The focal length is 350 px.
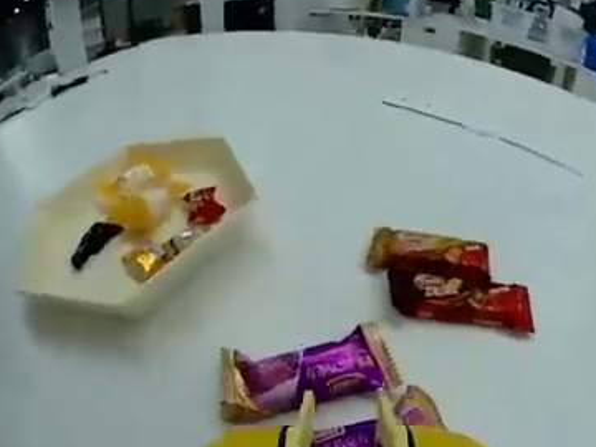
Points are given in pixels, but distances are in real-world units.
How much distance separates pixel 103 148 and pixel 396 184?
0.392 m

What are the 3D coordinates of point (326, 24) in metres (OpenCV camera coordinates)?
(0.183, -1.735, 2.673)

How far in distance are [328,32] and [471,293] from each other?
3085mm

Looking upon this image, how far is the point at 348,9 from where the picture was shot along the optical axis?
2273 mm

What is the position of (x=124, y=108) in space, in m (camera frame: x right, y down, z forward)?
(-0.324, -0.220, 0.571)

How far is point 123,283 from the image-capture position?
222mm

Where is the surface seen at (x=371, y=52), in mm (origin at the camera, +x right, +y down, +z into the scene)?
(172, -449, 816)

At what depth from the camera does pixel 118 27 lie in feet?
16.953

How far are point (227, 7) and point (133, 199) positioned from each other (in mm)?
2777

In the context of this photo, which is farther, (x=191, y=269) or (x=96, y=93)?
(x=96, y=93)

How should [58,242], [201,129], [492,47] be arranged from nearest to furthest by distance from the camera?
[58,242]
[201,129]
[492,47]

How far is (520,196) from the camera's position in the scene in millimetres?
291

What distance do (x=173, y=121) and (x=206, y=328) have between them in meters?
0.368

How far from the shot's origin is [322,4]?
8.408 feet

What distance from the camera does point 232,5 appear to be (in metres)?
2.380

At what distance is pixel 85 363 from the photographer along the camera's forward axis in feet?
0.585

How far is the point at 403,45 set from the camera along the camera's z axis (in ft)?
3.058

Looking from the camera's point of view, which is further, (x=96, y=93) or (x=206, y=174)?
(x=96, y=93)

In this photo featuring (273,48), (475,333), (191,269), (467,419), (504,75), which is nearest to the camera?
(467,419)

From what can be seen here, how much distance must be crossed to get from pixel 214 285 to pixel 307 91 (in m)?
0.402

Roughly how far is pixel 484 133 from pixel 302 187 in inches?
10.88

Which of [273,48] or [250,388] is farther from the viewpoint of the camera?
[273,48]

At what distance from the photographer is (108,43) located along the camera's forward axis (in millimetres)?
5254
